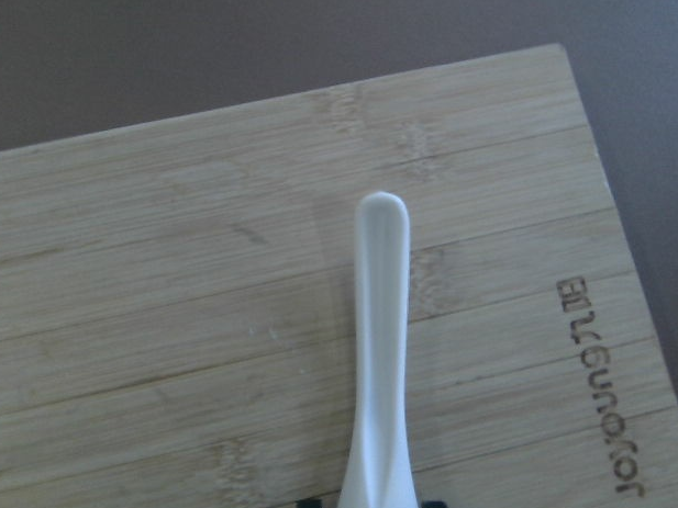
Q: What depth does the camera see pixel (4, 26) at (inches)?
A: 8.1 inches
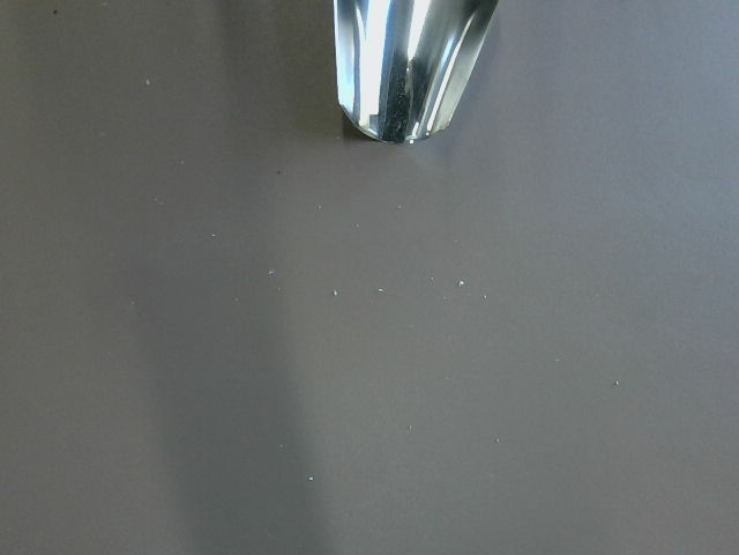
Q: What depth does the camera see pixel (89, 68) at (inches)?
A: 13.0 inches
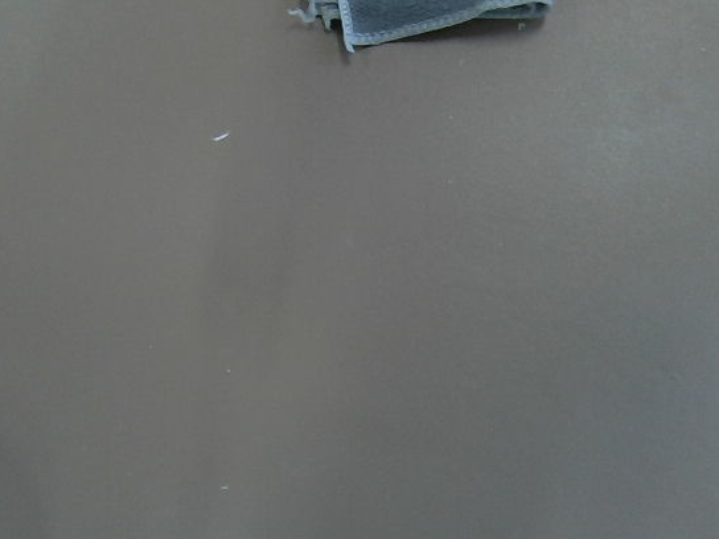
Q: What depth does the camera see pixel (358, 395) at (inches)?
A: 11.6 inches
